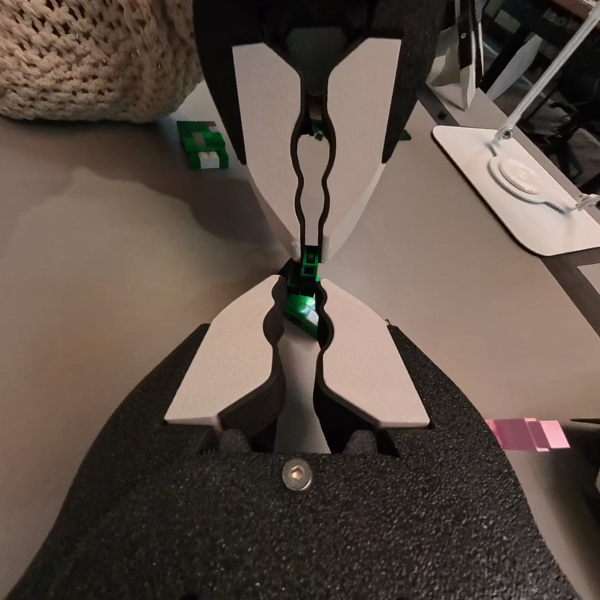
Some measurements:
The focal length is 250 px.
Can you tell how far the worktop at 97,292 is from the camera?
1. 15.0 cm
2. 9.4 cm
1.
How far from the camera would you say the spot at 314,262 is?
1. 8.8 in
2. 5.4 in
2.
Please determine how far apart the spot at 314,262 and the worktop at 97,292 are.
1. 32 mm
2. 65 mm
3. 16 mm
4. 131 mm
4.
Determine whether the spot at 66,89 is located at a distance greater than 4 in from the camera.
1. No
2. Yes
2.
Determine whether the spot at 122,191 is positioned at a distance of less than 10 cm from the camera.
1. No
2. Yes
1.
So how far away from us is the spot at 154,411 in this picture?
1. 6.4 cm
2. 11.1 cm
1.
